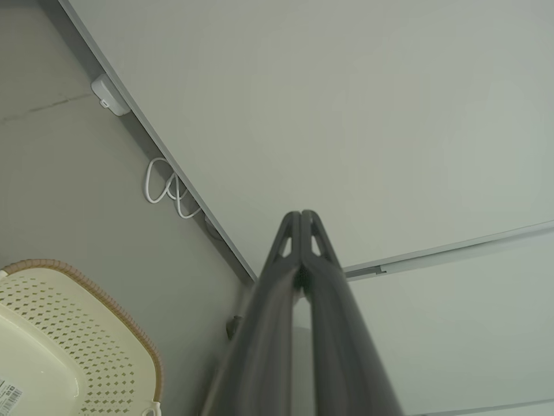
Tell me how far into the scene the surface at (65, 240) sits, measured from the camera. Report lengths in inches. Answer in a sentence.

The surface at (65, 240) lies at roughly 21.6 in from the camera.

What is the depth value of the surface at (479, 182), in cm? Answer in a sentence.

The surface at (479, 182) lies at roughly 67.2 cm from the camera.

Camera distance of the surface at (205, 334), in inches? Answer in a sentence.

Along the camera's viewing axis, the surface at (205, 334) is 32.1 in out.

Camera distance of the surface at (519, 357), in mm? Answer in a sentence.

Measured from the camera, the surface at (519, 357) is 1025 mm away.

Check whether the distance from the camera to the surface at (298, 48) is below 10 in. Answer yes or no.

No.

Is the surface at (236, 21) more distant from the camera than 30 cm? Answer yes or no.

Yes.

